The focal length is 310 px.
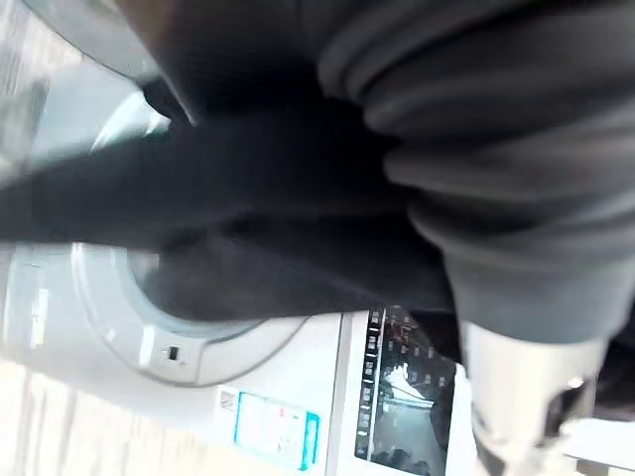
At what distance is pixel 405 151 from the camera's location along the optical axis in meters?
0.06

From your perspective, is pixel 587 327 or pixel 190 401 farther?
pixel 190 401

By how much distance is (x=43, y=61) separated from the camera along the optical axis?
54.1cm

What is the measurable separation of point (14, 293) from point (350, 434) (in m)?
0.60

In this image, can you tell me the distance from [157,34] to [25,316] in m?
0.66

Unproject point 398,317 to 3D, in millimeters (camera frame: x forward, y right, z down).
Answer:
(299, 71, 59)

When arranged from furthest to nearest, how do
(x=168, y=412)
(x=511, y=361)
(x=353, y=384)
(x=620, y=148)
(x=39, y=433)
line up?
1. (x=39, y=433)
2. (x=168, y=412)
3. (x=353, y=384)
4. (x=511, y=361)
5. (x=620, y=148)

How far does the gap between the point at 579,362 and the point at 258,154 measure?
0.09 metres

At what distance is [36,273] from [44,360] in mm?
140

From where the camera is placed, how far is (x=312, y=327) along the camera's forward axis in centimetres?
33.0

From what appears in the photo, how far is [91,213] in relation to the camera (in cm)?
8.3

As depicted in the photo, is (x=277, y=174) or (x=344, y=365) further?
(x=344, y=365)

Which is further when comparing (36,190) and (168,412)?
(168,412)

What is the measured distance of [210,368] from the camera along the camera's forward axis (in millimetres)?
377

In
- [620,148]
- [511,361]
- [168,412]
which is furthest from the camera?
[168,412]

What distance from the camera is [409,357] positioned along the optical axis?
29.5 cm

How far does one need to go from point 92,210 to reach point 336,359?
0.895ft

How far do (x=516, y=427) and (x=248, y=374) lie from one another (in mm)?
324

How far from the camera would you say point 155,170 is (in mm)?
76

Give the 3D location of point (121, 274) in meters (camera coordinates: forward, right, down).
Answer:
(0.447, -0.291, 0.026)

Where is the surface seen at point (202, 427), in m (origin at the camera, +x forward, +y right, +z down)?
(0.372, -0.145, 0.204)

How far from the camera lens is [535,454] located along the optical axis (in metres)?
0.08

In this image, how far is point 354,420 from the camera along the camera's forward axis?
308 mm
